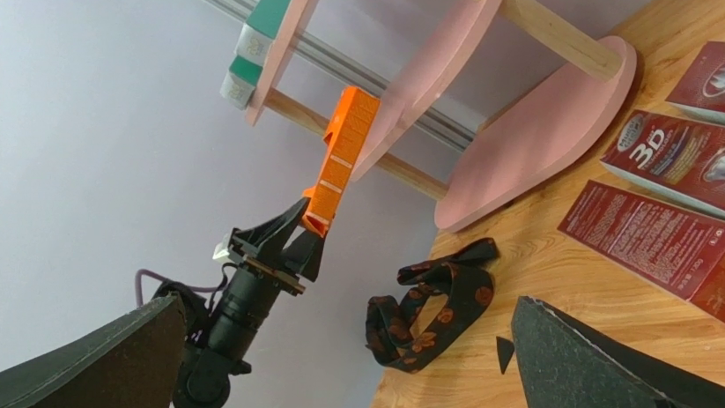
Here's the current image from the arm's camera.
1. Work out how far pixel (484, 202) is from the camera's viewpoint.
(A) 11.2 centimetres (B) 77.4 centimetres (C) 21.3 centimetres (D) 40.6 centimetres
(B) 77.4 centimetres
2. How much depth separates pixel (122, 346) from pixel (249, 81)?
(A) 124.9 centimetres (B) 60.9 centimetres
(B) 60.9 centimetres
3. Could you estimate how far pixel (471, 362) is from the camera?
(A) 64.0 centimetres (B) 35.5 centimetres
(A) 64.0 centimetres
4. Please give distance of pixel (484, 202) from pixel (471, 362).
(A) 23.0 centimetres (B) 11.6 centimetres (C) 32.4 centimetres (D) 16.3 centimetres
(A) 23.0 centimetres
